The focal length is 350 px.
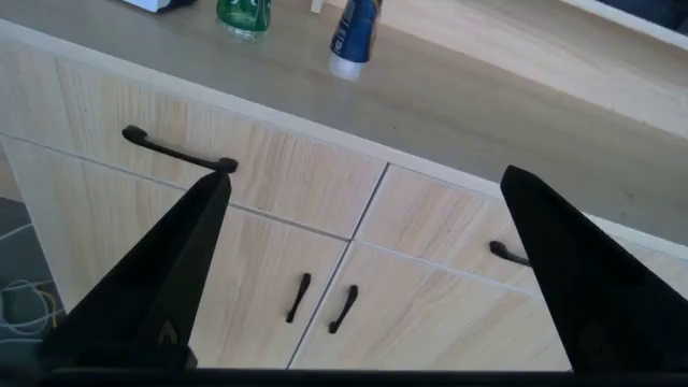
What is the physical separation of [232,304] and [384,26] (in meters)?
0.64

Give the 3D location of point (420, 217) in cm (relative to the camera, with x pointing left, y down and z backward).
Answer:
(-9.9, 3.1, -44.1)

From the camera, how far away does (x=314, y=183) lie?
1.356 ft

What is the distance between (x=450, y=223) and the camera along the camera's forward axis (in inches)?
17.53

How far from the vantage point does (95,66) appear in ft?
1.14

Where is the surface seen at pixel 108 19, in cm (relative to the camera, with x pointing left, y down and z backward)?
(27.6, -20.4, -41.1)

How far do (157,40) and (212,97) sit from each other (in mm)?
121

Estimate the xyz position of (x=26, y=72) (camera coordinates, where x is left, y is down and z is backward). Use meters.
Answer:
(0.327, -0.125, -0.363)

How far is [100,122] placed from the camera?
1.288 ft

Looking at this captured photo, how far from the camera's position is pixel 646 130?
76.6 centimetres

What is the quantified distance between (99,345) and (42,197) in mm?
602

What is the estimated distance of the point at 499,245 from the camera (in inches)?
18.12

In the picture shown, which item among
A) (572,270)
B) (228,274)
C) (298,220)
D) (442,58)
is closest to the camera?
(572,270)

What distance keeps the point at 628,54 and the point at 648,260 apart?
0.51 meters

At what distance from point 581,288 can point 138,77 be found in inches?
15.79

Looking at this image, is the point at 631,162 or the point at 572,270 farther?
the point at 631,162

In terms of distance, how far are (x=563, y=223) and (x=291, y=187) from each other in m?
0.35

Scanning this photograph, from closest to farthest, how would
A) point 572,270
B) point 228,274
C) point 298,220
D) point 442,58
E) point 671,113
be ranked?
point 572,270, point 298,220, point 228,274, point 442,58, point 671,113

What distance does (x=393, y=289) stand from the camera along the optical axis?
551 millimetres

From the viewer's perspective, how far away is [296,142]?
0.38 m

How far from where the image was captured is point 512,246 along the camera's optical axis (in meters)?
0.47

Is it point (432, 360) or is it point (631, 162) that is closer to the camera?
point (631, 162)
